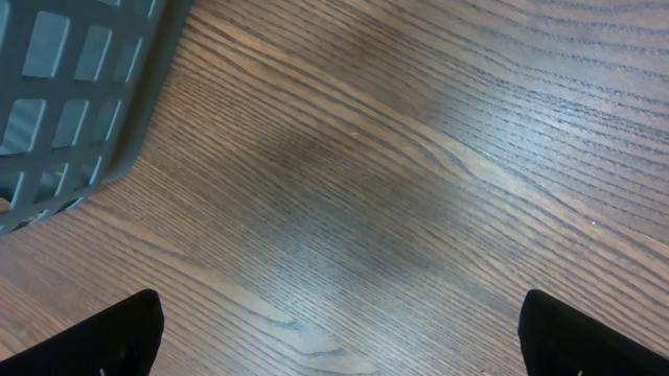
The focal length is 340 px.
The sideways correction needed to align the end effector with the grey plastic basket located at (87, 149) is 0.139 metres left.
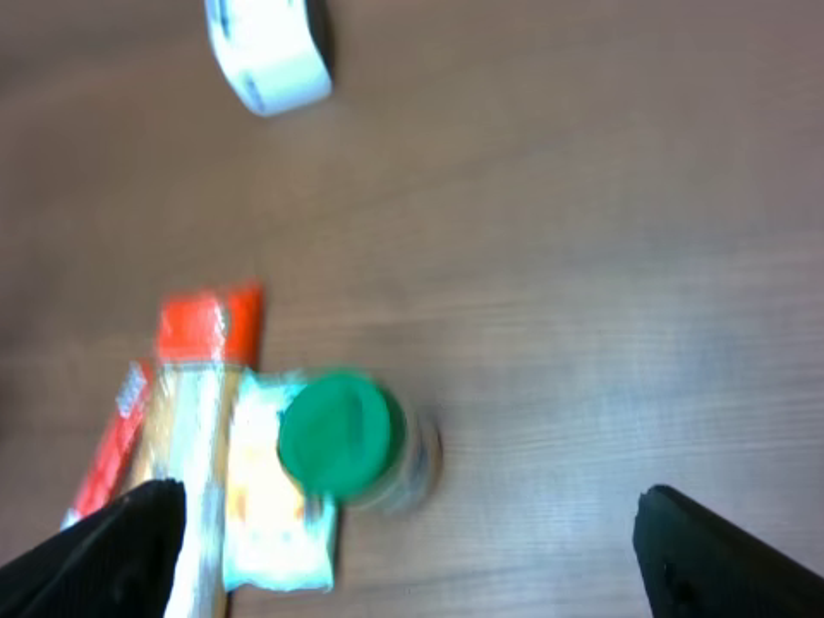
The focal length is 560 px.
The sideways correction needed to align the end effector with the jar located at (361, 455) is 0.026 metres left.
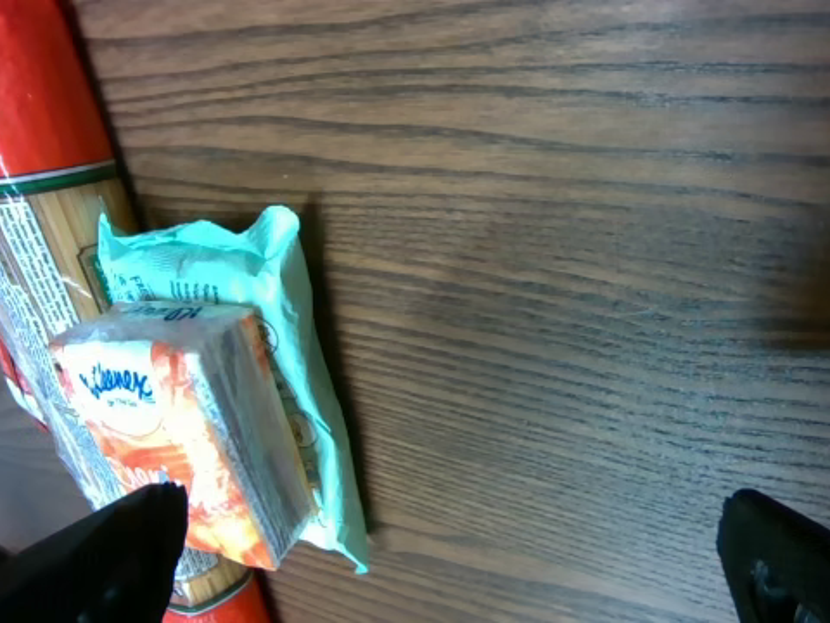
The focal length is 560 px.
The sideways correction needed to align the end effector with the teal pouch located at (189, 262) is 0.074 metres left.
